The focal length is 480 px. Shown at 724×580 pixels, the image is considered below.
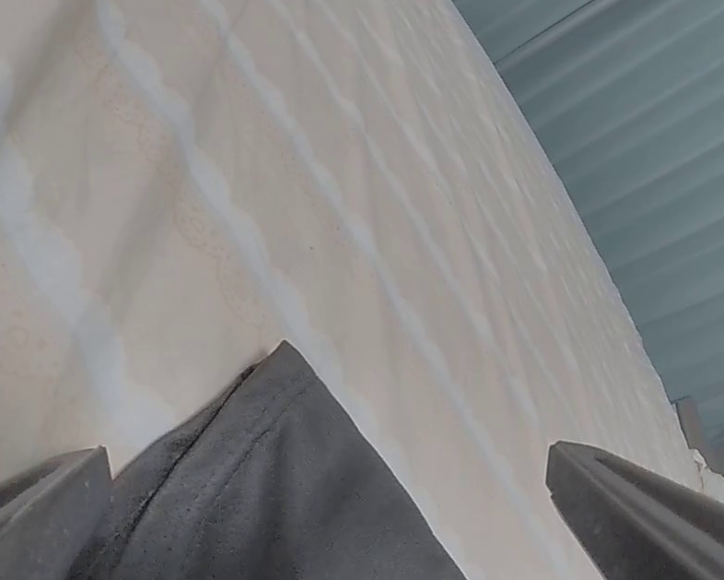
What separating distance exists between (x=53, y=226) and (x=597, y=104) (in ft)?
4.580

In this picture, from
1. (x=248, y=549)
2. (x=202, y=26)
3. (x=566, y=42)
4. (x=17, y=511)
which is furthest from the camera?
(x=566, y=42)

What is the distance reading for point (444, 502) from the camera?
0.224 metres

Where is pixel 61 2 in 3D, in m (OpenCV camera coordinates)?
(-0.111, -0.104, 0.136)

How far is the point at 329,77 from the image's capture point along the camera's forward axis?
0.970 ft

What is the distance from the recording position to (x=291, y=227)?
20.7 centimetres

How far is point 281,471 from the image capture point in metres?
0.147

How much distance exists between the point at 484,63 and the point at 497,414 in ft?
2.498

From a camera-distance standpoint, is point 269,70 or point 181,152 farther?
point 269,70

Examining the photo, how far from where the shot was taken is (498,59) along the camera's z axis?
4.057ft

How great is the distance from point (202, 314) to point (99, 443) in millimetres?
54

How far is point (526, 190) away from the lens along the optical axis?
0.643 metres

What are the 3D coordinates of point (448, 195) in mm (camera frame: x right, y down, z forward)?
(70, -75, 380)

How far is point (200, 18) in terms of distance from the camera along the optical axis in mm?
207

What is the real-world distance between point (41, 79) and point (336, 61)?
23.0 cm

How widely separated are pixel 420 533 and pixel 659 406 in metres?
1.007

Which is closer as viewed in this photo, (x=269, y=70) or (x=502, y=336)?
(x=269, y=70)

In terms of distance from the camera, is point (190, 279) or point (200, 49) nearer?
point (190, 279)

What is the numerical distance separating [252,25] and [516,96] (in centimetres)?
120.8

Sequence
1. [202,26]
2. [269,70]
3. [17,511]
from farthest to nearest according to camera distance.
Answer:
[269,70] → [202,26] → [17,511]

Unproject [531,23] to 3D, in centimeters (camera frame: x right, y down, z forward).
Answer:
(48.5, -72.0, 116.4)

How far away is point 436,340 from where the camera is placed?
0.275 m

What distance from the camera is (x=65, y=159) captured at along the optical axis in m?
0.127
